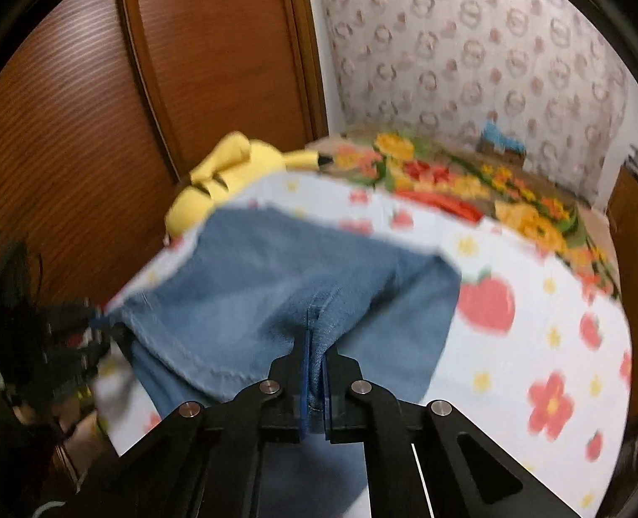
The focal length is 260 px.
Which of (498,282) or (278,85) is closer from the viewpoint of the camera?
(498,282)

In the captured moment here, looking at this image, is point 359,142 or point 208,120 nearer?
point 208,120

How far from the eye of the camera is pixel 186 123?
0.537 m

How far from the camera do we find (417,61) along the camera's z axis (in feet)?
4.010

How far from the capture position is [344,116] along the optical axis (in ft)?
5.922

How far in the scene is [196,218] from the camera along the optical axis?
1.510 ft

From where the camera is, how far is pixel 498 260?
25.2cm

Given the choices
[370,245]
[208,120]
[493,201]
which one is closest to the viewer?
[370,245]

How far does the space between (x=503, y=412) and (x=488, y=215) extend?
0.702 meters

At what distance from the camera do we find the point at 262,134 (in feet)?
2.592

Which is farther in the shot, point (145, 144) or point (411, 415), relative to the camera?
point (145, 144)

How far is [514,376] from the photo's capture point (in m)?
0.165

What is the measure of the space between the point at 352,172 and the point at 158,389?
0.825 m

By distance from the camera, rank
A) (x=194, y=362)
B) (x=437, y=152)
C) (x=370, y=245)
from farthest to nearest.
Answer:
(x=437, y=152) → (x=370, y=245) → (x=194, y=362)

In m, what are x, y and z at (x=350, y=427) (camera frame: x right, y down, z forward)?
(0.009, 0.048, 0.062)

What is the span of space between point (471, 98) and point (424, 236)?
5.275 feet

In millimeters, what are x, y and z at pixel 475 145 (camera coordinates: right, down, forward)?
(1065, -783, 1403)

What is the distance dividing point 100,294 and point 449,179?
3.781ft

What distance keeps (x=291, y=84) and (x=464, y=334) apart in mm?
963

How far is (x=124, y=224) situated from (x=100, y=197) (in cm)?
10.0

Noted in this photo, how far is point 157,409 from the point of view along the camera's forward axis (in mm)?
181

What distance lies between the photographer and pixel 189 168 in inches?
23.63

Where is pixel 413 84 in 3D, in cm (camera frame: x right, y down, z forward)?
(63.1, -117.1, 136.2)
